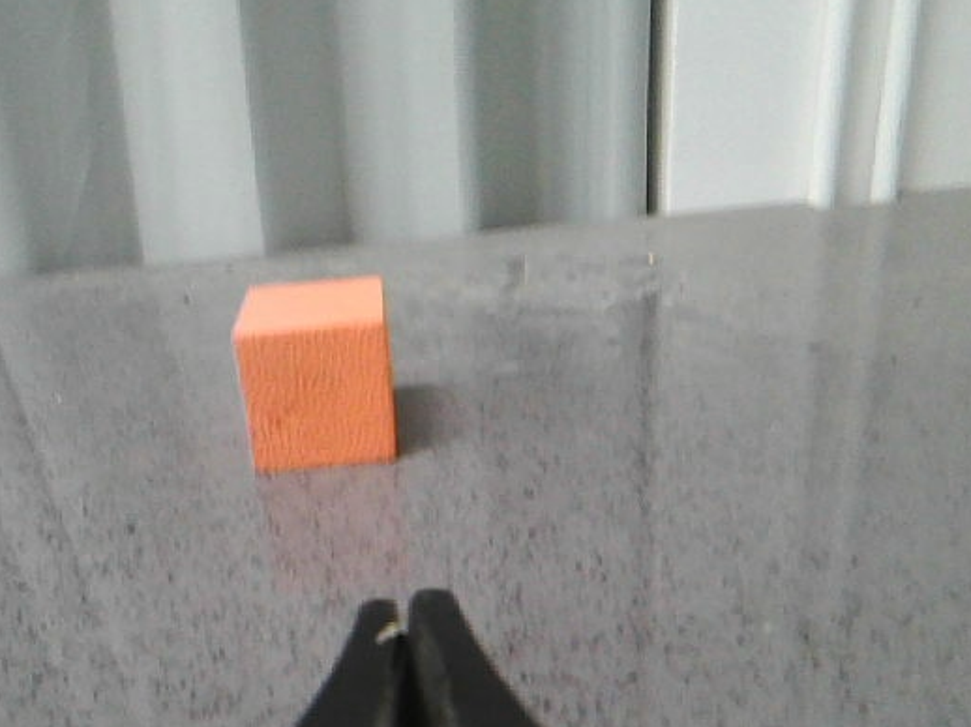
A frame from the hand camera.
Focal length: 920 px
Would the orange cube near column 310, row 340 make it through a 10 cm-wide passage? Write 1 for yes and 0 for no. 1
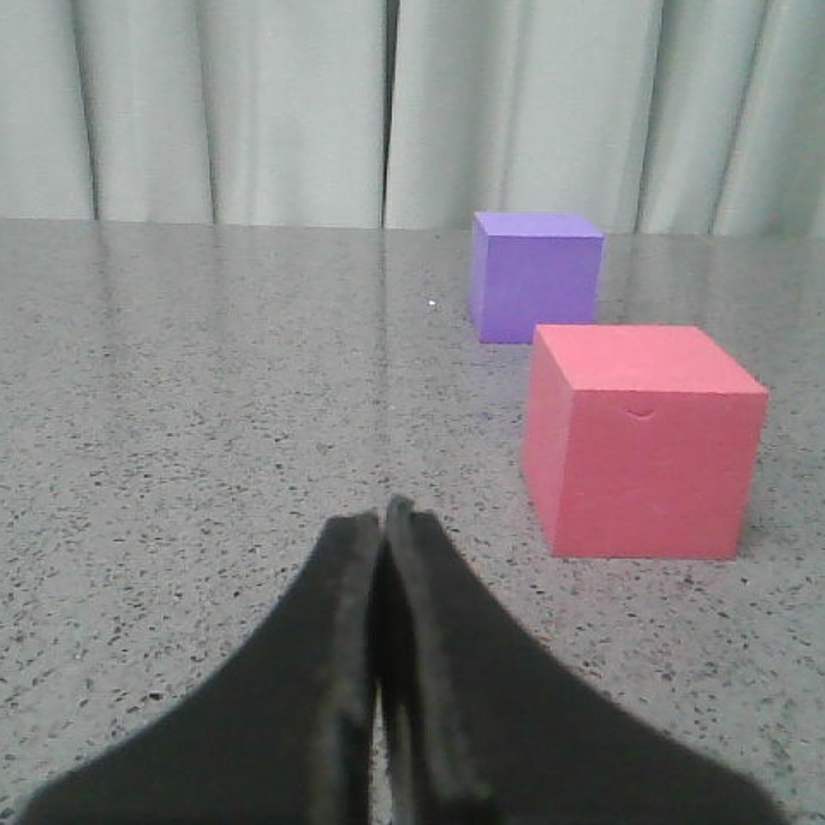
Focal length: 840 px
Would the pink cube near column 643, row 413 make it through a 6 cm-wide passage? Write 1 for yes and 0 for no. 0
